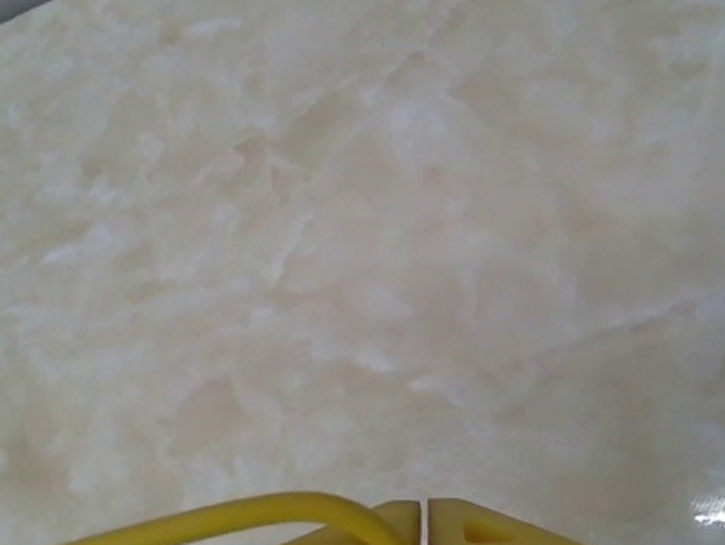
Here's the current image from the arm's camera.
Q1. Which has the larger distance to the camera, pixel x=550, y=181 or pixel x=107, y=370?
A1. Pixel x=107, y=370.

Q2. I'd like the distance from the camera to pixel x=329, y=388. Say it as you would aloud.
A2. Twenty-seven centimetres.

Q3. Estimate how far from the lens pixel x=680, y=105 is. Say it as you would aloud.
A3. Twenty-four centimetres.

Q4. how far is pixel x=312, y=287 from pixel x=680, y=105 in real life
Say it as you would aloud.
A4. Fifteen centimetres.

